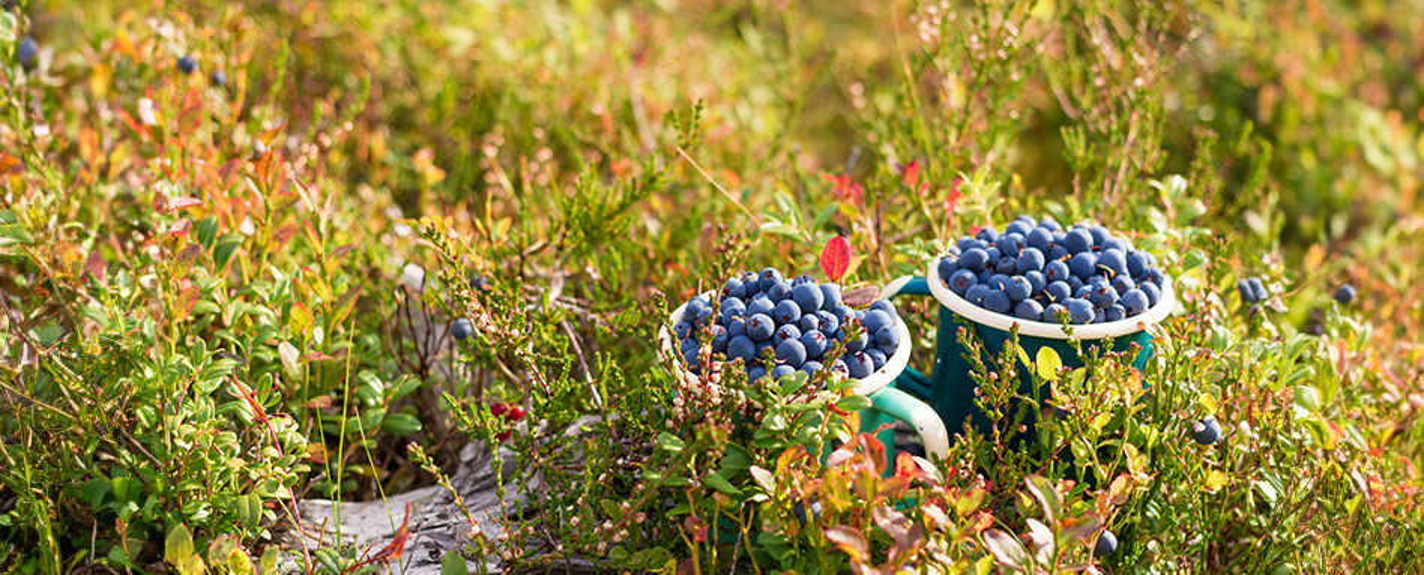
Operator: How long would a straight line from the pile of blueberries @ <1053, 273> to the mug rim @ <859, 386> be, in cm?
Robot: About 8.8 cm.
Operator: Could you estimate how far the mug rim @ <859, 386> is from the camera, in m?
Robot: About 0.401 m.
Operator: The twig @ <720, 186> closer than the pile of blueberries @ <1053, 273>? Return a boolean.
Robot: False
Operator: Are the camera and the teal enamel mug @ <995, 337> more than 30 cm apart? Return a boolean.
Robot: True
